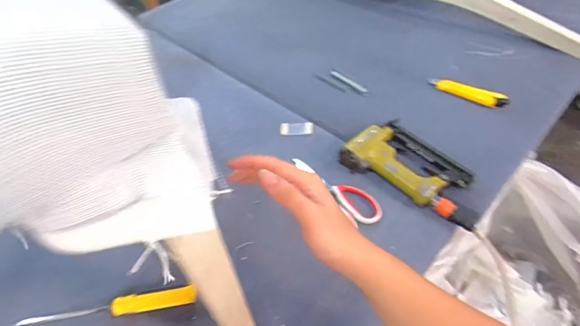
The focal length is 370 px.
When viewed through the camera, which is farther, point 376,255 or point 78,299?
point 78,299

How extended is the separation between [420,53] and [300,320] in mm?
648

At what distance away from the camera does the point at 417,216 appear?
1.967ft

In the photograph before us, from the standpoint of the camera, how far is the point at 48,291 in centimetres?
56.1

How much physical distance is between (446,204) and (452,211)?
1.4 cm

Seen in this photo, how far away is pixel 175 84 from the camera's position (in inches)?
33.99

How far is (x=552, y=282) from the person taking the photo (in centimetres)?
121.3

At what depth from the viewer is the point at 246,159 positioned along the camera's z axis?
16.07 inches

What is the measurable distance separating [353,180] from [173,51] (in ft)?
2.01

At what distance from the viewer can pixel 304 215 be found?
36.2 cm

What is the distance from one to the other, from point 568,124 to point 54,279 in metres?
1.89

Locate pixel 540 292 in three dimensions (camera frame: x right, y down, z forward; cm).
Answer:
(73.6, 38.1, 110.1)

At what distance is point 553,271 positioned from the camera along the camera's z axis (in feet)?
3.95

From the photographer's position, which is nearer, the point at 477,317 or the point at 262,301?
the point at 477,317

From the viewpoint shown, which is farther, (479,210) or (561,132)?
(561,132)

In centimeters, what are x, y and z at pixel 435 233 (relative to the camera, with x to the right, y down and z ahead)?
(23.0, 11.1, 59.1)

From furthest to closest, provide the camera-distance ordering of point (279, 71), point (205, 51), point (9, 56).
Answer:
1. point (205, 51)
2. point (279, 71)
3. point (9, 56)

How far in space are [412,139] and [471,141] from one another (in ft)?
0.58

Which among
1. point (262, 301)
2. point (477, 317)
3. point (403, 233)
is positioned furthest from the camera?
point (403, 233)

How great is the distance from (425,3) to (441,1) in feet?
0.13

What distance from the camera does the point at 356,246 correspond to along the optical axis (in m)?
0.37

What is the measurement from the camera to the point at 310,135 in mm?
758

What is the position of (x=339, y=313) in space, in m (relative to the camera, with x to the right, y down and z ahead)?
(0.067, 0.203, 0.505)
